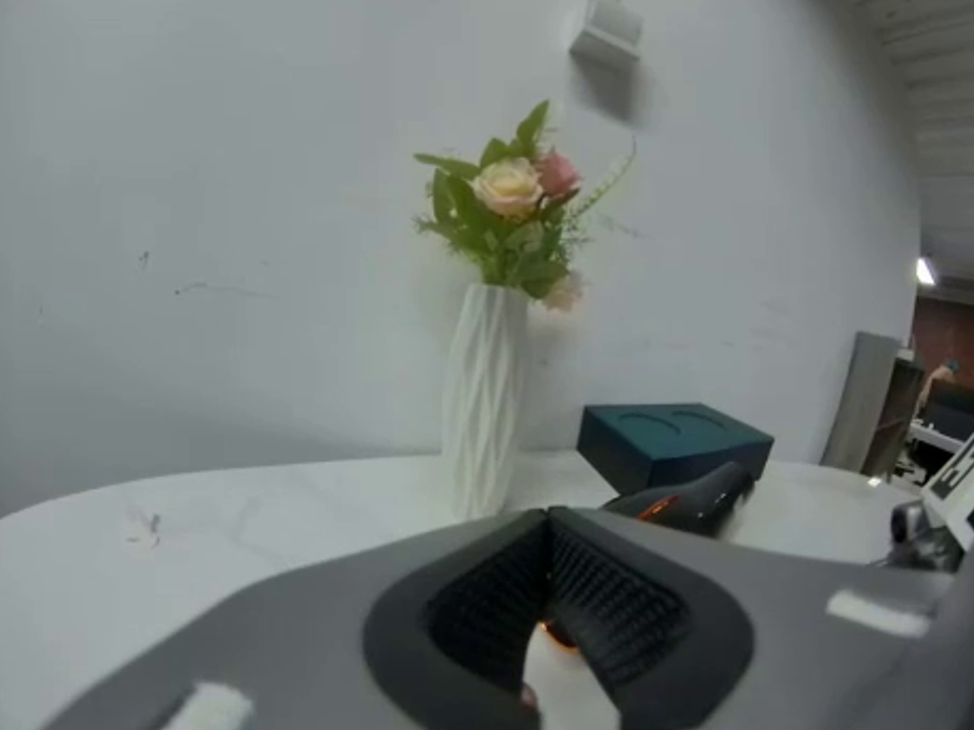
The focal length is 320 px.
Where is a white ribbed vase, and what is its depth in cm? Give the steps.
Location: (483, 403)
Opposite edges: (443, 401), (519, 406)
Apparent size = √((519 − 443)² + (406 − 401)²) = 76 px
True size ≈ 6.1 cm
Depth = focal length × true size / apparent size = 320 × 6.1 / 76 = 25.7 cm
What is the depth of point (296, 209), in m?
0.273
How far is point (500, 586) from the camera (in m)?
0.073
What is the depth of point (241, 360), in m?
0.284
